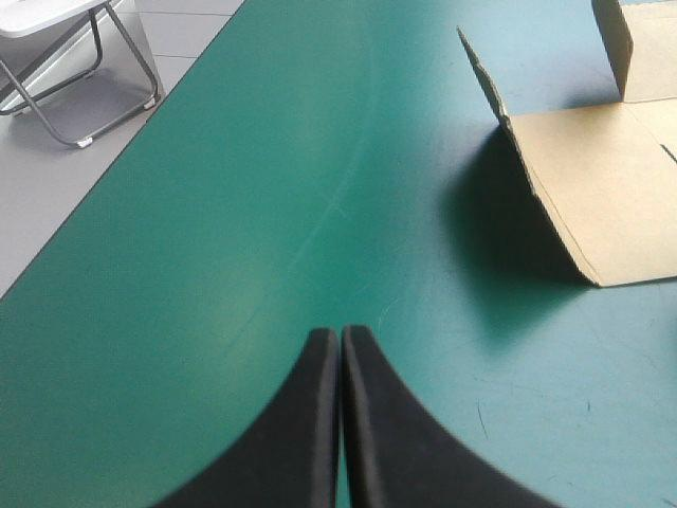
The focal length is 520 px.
From this vantage point, how far off is pixel [642, 385]? Answer in centimetres. No need to be exact.
Its depth is about 26 cm.
what depth is pixel [342, 121] at
Answer in centimetres. No need to be exact.
43 cm, roughly.
Which is at less depth: pixel [403, 144] or pixel [662, 456]?
Pixel [662, 456] is the nearer one.
How far do you reckon pixel [650, 422] is from pixel [342, 121]? Answer in centimetres. No need to be exact.
About 29 cm apart.
does pixel [650, 422] sit further than 40 cm away from the lens
(yes/no)
no
Need the closer of pixel [276, 88] and pixel [83, 436] to the camera.
Should be pixel [83, 436].
